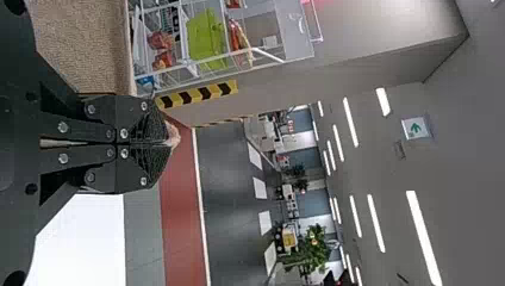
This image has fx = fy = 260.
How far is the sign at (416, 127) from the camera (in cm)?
282.5
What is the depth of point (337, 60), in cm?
217.9
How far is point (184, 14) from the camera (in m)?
2.21
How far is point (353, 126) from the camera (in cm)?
628.0
